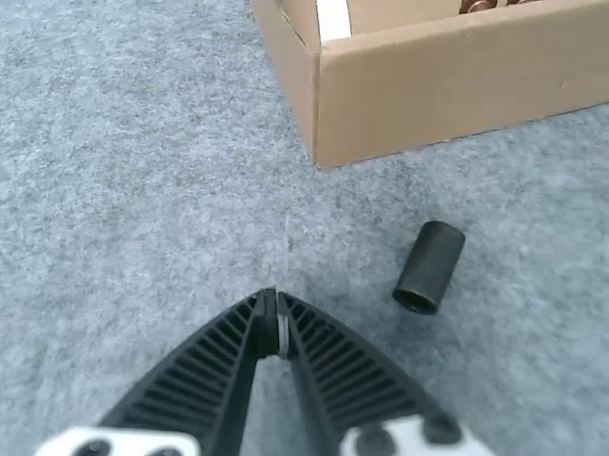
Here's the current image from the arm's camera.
<question>Say whether point (168, 50) sits closer to the lens than point (247, 357) does.</question>
<answer>no</answer>
<question>Less than 30 centimetres from the camera: is that where point (347, 318) is?</question>
<answer>yes</answer>
<question>Is point (85, 337) nearer to the camera than point (518, 116), or the other way round?</question>
<answer>point (85, 337)</answer>
<question>Say the depth of point (343, 177). Answer in centimeters. Just the number.</question>
<answer>20.3</answer>
